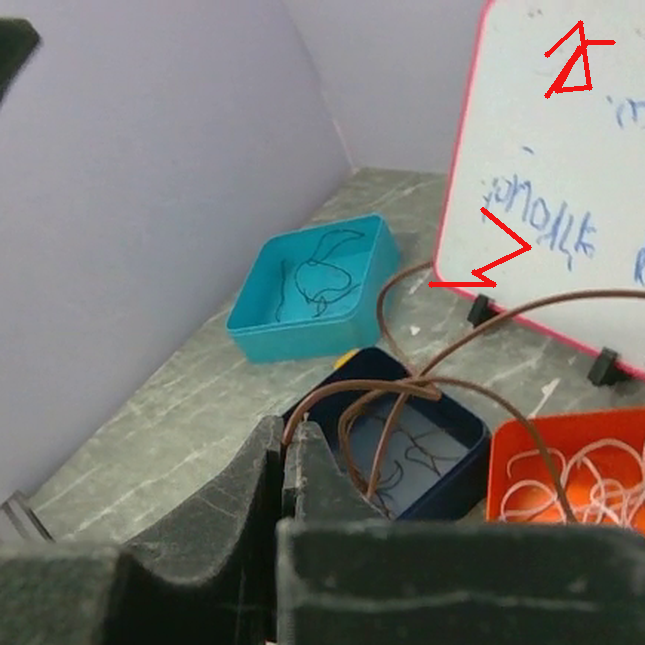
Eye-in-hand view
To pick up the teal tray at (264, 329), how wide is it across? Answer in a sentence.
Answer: The true width of the teal tray at (264, 329) is 20.4 cm.
